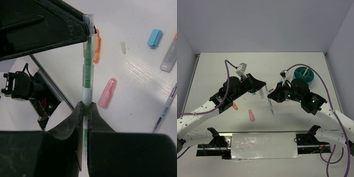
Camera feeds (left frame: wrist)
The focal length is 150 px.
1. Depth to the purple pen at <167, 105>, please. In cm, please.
Approximately 31.2 cm.
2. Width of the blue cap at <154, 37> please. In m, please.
Approximately 0.025 m.
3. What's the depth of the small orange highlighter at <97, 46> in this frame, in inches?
Approximately 17.6 in.
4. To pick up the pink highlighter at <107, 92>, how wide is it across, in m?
Approximately 0.027 m.
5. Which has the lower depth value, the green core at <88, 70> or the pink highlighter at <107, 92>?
The green core.
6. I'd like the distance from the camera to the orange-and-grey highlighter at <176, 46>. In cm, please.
Approximately 32.0 cm.
